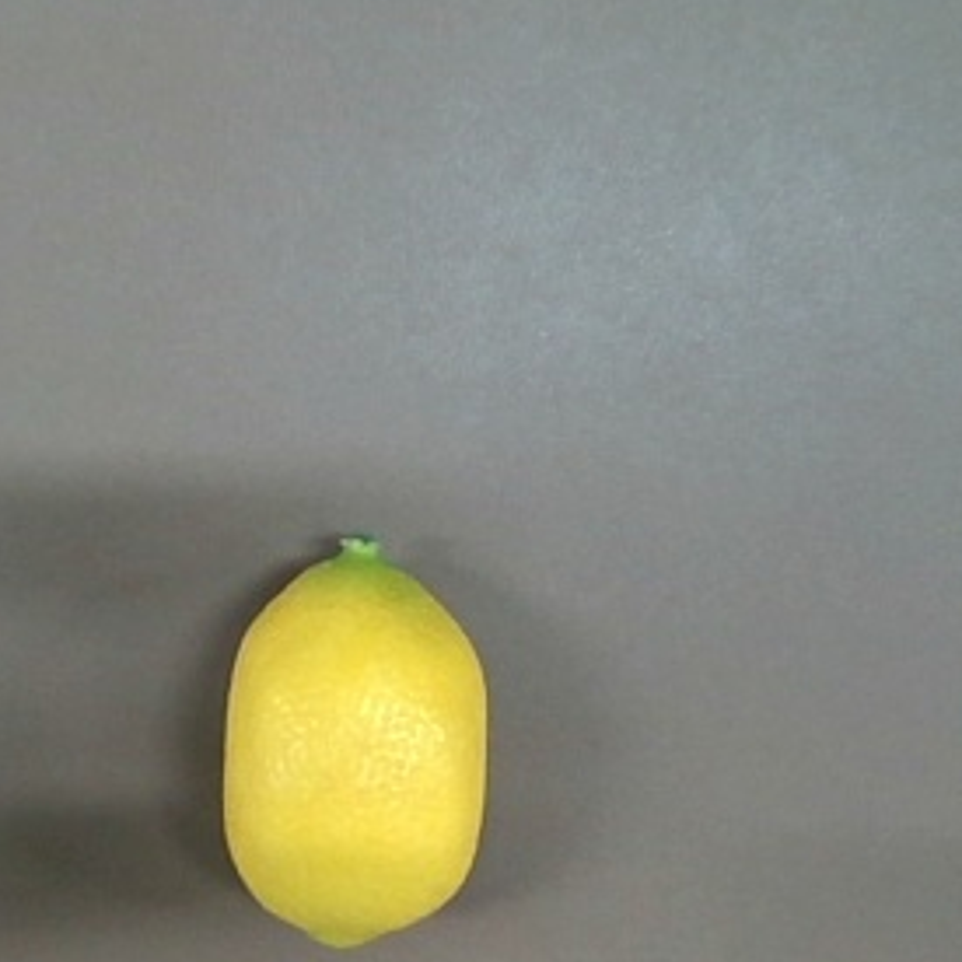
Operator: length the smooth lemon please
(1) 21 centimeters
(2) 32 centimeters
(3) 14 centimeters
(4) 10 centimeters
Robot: 4
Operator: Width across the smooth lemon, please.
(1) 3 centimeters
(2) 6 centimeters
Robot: 2
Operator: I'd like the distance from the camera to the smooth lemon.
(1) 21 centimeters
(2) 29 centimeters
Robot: 2
